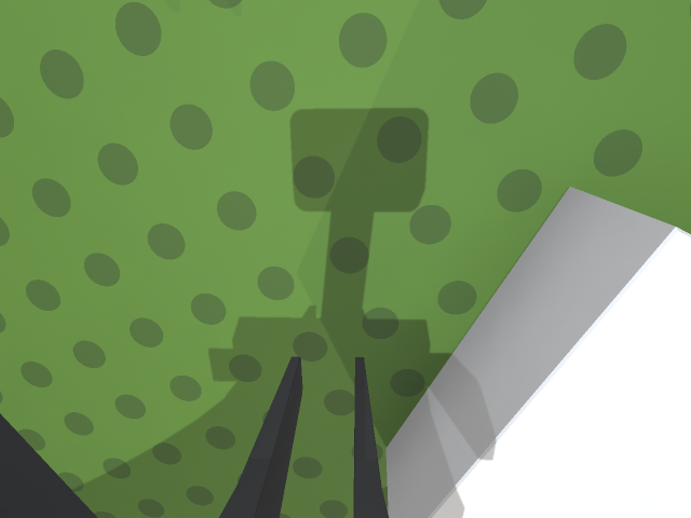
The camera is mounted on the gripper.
Estimate the distance from the camera to pixel <42, 219>. Answer in centimeters.
Answer:
18.1
Depth check: which is nearer the camera, pixel <24, 264> or pixel <498, 175>?
Answer:
pixel <498, 175>
How far does the camera sit from pixel <493, 285>, in centimeters?
Answer:
17.8
In three-dimensional space, how far apart are pixel <493, 285> and pixel <498, 175>, in centimeters?
Answer:
5.2
Distance from camera: which is greater, pixel <559, 436> or pixel <122, 500>?
Answer:
pixel <122, 500>
Guess how far pixel <116, 362> is from the lens. Answer in centimeters.
Answer:
21.1
How much is the distance from pixel <24, 264> to pixel <116, 362>, in centimeters?
Answer:
6.8
